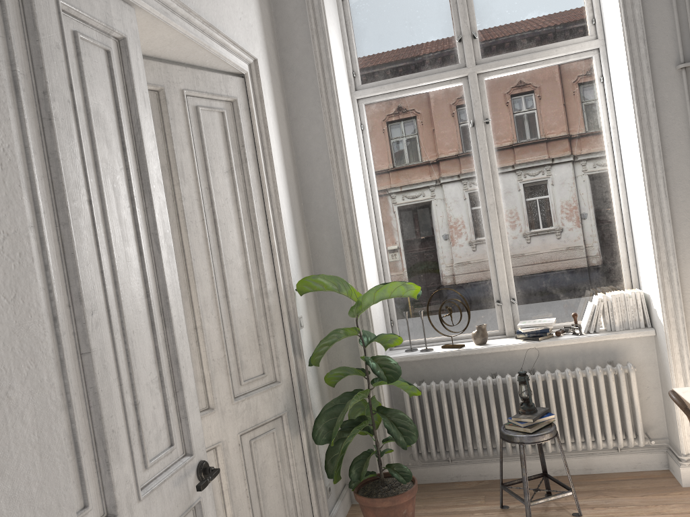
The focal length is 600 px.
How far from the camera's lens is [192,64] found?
311cm

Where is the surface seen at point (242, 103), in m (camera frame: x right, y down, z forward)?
(-0.57, -0.90, 3.35)

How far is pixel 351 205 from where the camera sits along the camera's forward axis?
4008 mm

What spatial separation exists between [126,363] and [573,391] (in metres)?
2.94

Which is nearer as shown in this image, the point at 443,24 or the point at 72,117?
the point at 72,117

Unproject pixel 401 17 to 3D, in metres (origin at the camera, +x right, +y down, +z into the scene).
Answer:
(0.41, -1.81, 4.37)

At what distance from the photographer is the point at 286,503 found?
3.30 m

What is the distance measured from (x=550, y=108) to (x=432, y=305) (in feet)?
5.36

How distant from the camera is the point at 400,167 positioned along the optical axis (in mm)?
4444

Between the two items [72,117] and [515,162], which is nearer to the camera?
[72,117]

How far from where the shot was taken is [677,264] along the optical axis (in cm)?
356

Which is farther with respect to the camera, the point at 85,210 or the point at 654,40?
the point at 654,40

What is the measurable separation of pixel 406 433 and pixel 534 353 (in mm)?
1179

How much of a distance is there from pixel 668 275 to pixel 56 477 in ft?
11.3

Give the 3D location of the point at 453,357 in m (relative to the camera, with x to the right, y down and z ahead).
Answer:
(0.76, 0.66, 4.21)

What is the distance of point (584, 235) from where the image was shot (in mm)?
4184

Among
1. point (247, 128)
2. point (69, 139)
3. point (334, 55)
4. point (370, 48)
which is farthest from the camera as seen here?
point (370, 48)

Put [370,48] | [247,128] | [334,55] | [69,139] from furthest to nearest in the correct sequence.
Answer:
[370,48], [334,55], [247,128], [69,139]

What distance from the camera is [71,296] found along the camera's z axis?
177 centimetres

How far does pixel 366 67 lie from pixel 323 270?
1.58m

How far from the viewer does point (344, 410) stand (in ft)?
10.9

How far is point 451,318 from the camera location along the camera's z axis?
13.9ft

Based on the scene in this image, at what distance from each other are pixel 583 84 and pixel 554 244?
1.12 meters
